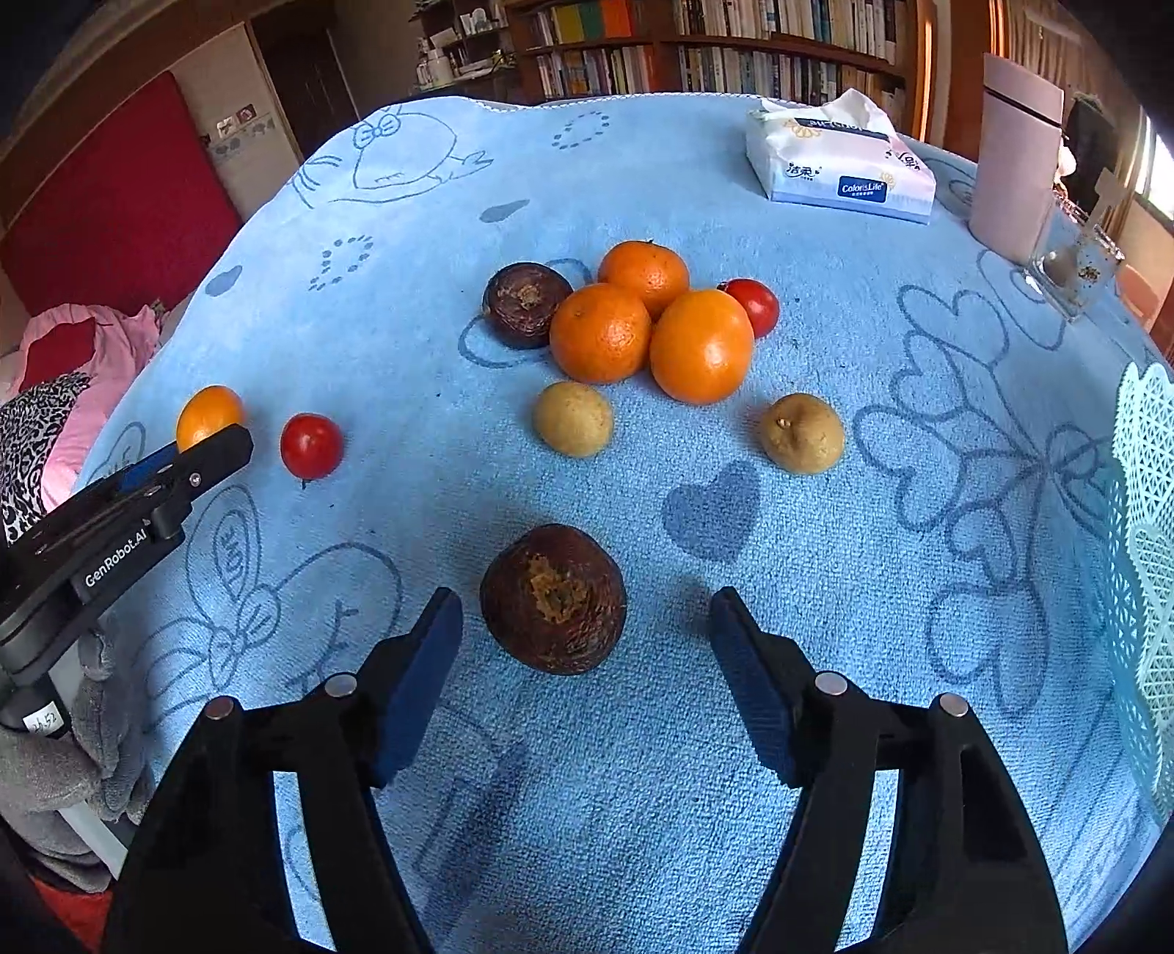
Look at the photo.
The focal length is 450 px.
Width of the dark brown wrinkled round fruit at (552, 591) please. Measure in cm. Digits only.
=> 3.9
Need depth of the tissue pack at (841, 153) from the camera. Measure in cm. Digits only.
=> 19.3
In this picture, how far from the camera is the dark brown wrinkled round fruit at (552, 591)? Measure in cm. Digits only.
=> 11.4
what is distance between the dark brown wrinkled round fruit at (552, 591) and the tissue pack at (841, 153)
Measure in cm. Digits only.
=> 30.2
